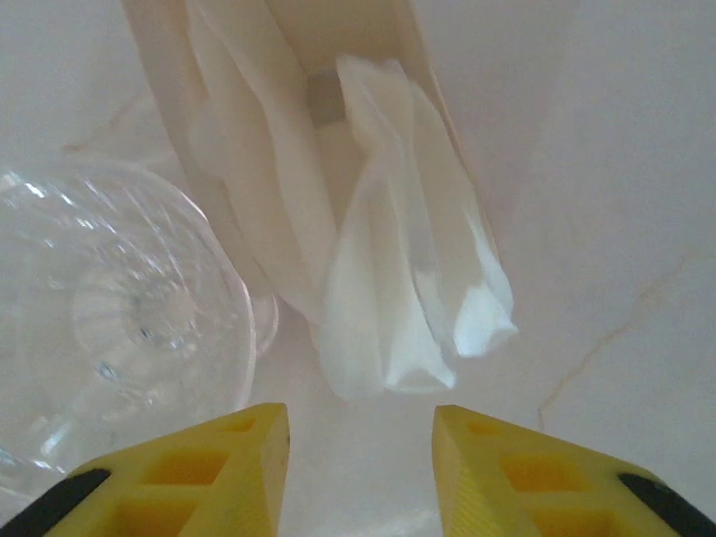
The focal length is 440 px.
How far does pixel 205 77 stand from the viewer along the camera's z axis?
8.9 cm

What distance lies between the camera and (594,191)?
20.8 cm

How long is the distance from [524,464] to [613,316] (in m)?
0.170

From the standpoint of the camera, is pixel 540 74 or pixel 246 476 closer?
pixel 246 476

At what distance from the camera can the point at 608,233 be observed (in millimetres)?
209

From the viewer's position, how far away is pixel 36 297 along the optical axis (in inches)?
6.18

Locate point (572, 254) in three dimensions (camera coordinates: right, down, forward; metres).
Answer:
(0.103, -0.007, 0.209)

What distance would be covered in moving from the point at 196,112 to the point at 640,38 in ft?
0.710

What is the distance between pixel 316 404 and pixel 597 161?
177 mm

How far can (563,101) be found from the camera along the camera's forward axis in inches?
8.15

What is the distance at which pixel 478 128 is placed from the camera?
20.7 cm

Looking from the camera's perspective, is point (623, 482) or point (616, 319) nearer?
point (623, 482)

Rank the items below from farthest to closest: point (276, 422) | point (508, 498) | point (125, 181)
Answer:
point (125, 181) → point (276, 422) → point (508, 498)

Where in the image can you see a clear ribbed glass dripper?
(113, 324)

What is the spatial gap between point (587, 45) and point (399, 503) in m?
0.237

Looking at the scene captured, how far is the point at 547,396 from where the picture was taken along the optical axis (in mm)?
211

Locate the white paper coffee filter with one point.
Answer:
(368,258)

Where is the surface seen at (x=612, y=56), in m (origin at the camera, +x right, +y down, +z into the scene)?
(0.122, -0.101, 0.207)

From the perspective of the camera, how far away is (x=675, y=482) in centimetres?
21.3
